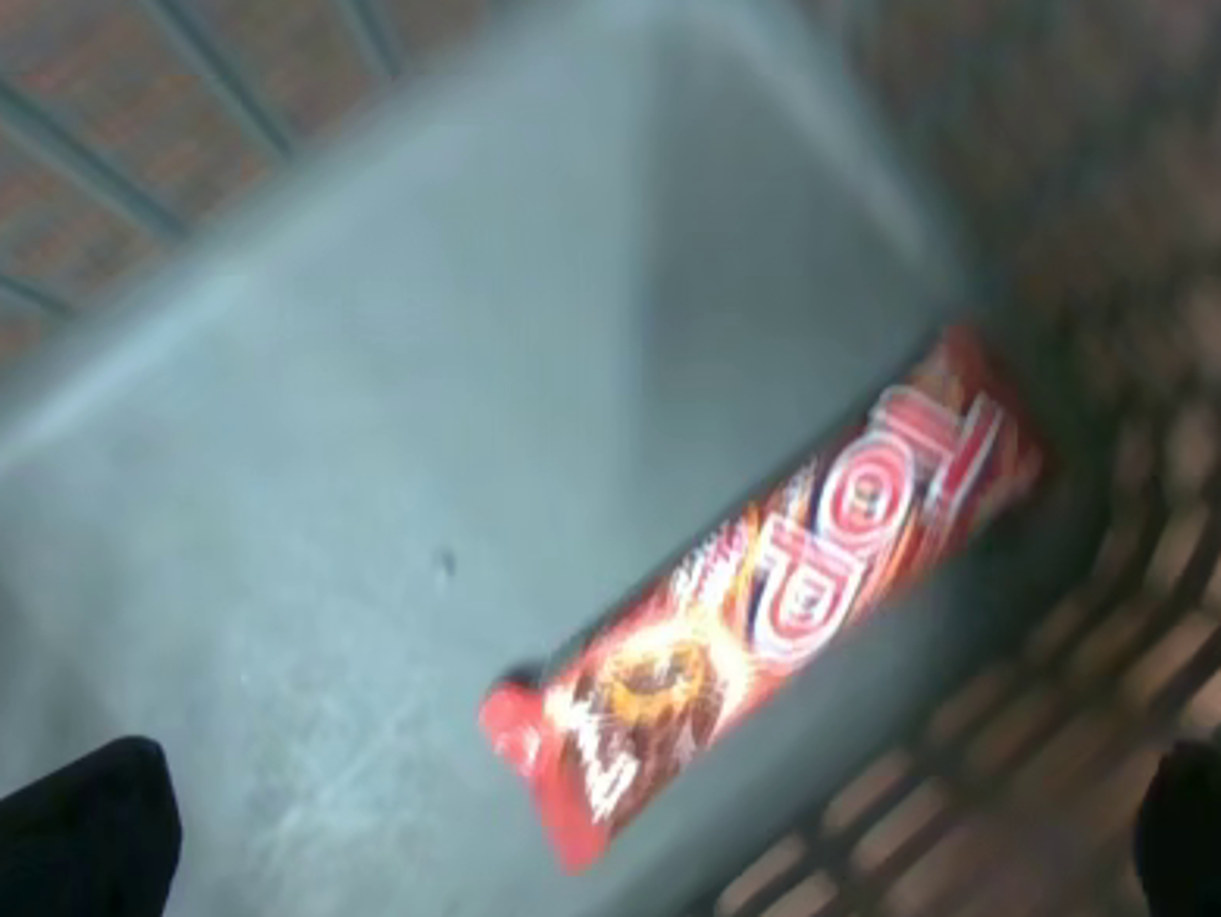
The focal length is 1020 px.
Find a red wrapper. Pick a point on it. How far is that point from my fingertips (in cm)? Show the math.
Where the fingertips would meet: pixel (639, 798), depth ≈ 9.5 cm
Red wrapper: pixel (909, 480), depth ≈ 28.4 cm
Forward = object depth - fingertip depth = 28.4 - 9.5 = 18.9 cm
Right of the fingertips ≈ 7.3 cm
Down from the fingertips ≈ -2.2 cm
Straight-line distance = √(forward² + right² + down²) = √(18.9² + 7.3² + (-2.2)²) = 20.4 cm
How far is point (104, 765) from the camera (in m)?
0.09
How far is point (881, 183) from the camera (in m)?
0.30
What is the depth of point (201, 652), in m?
0.28
